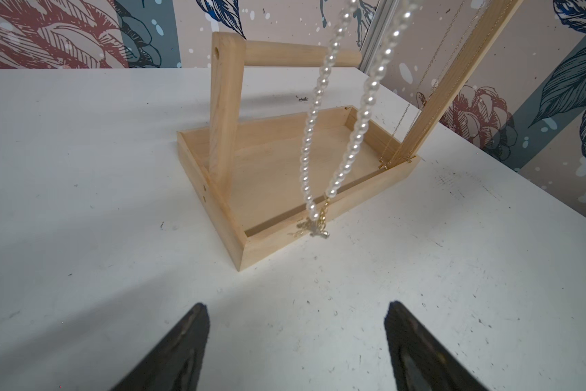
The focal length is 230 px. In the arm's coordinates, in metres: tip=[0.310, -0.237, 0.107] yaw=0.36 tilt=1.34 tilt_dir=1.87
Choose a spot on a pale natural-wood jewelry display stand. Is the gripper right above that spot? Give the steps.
Pale natural-wood jewelry display stand: pixel (250, 212)
Going straight down, the gripper lands at: (260, 373)
Error right in the picture ≈ -0.025 m
Error up in the picture ≈ 0.126 m
Picture right, in the arm's axes = (cos(yaw), sin(yaw)) = (cos(0.36), sin(0.36)) = (0.936, 0.352)
Picture up, in the arm's axes = (-sin(yaw), cos(yaw)) = (-0.352, 0.936)
Move = error right * picture right + error up * picture up = -0.025 * (0.936, 0.352) + 0.126 * (-0.352, 0.936) = (-0.068, 0.109) m
New position = tip + move = (0.310, -0.237) + (-0.068, 0.109) = (0.242, -0.128) m
Length of the move = sqrt((-0.068)^2 + 0.109^2) = 0.128 m
Lined up (within 0.02 m)? 0.128 >= 0.02, so no
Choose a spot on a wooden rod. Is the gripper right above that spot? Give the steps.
Wooden rod: pixel (444, 96)
Going straight down, the gripper lands at: (260, 373)
Error right in the picture ≈ 0.184 m
Error up in the picture ≈ 0.241 m
Picture right, in the arm's axes = (cos(yaw), sin(yaw)) = (cos(0.36), sin(0.36)) = (0.936, 0.352)
Picture up, in the arm's axes = (-sin(yaw), cos(yaw)) = (-0.352, 0.936)
Move = error right * picture right + error up * picture up = 0.184 * (0.936, 0.352) + 0.241 * (-0.352, 0.936) = (0.087, 0.290) m
New position = tip + move = (0.310, -0.237) + (0.087, 0.290) = (0.397, 0.053) m
Length of the move = sqrt(0.087^2 + 0.290^2) = 0.303 m
Lined up (within 0.02 m)? 0.303 >= 0.02, so no
